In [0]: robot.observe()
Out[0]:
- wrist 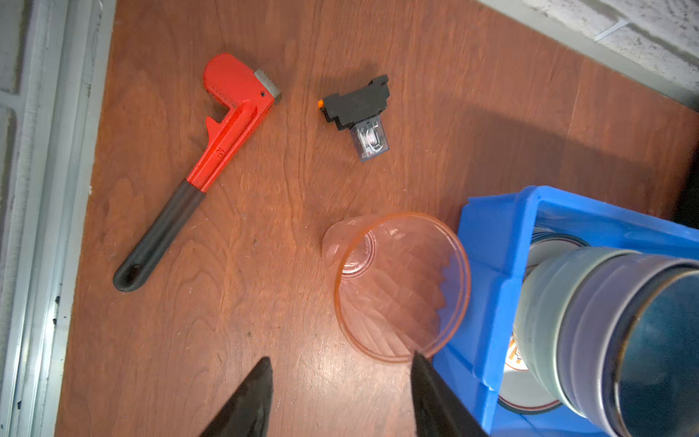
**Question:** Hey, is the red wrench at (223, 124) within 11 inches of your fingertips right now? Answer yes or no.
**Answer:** yes

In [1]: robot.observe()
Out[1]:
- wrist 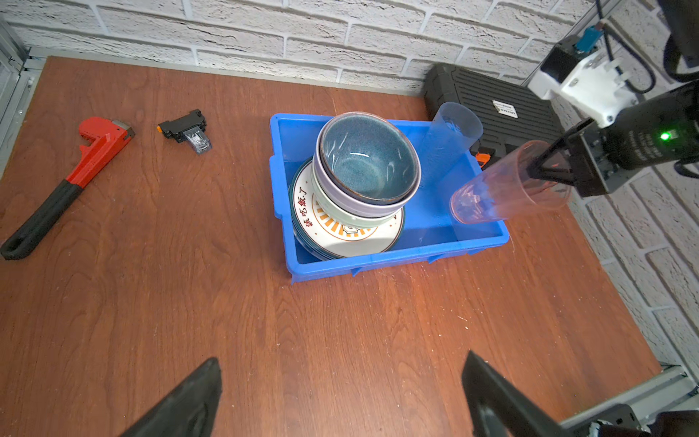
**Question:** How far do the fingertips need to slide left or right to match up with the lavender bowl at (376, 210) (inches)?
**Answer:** right: 1.8 inches

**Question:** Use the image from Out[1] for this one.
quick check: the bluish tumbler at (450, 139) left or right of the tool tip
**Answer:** right

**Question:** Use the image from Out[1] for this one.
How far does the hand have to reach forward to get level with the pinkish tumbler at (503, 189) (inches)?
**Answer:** ~10.4 inches

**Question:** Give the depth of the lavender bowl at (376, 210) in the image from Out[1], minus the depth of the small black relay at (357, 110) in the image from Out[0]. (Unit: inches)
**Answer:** 3.0 inches

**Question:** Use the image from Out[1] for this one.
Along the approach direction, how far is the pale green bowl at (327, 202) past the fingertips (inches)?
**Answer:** ~10.2 inches

